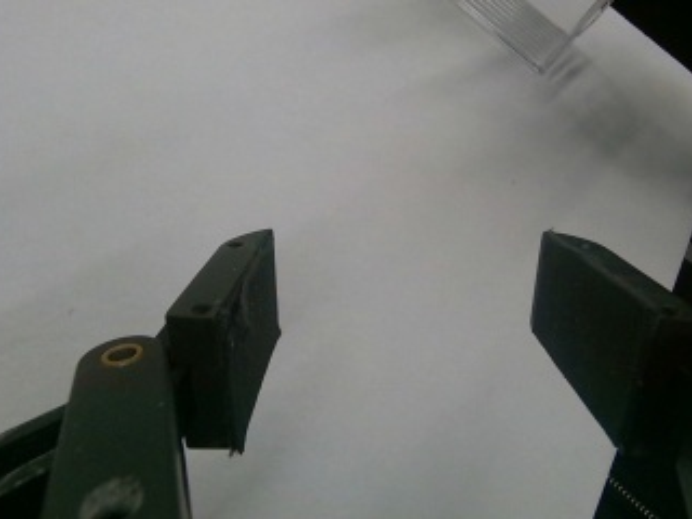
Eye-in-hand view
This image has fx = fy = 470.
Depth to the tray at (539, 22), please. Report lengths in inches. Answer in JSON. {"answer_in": 15.3}
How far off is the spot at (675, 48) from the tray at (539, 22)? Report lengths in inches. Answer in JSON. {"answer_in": 8.7}
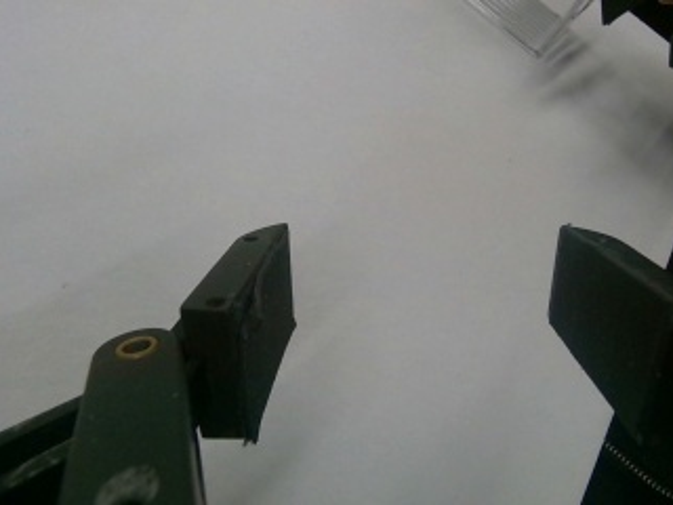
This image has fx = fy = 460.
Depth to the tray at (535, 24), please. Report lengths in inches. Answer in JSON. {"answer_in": 14.3}
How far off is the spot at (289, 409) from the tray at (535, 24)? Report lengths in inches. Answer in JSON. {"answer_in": 14.4}
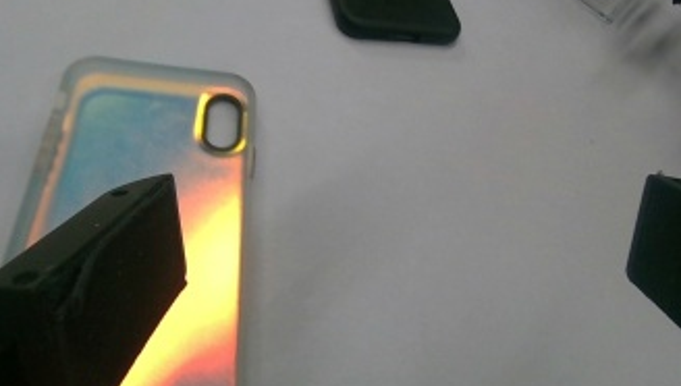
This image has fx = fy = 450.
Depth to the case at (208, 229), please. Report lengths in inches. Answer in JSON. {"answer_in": 6.7}
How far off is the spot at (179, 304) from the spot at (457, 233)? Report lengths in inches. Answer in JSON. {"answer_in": 4.6}
